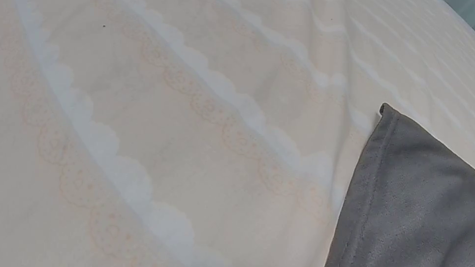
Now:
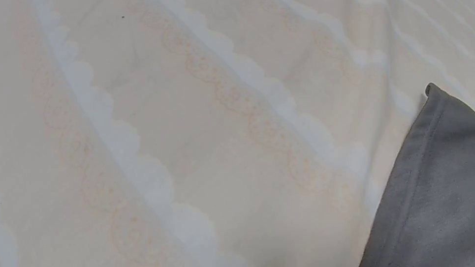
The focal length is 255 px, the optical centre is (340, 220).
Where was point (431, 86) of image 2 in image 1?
[385, 106]
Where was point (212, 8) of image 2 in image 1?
[188, 25]
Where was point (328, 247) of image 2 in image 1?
[297, 244]
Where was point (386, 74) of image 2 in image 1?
[345, 95]
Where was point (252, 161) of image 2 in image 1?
[226, 166]
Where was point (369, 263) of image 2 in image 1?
[335, 258]
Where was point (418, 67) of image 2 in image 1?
[373, 89]
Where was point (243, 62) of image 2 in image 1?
[217, 78]
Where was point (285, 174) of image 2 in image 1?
[256, 179]
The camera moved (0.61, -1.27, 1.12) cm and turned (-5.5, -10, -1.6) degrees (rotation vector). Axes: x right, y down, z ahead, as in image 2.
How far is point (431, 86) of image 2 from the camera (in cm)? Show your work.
Same point in image 1: (385, 106)
Lens distortion: too large to triangulate
Depth by eye ≈ 15.7 cm
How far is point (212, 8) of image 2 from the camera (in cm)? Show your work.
Same point in image 1: (188, 25)
Lens distortion: too large to triangulate
Depth by eye ≈ 13.1 cm
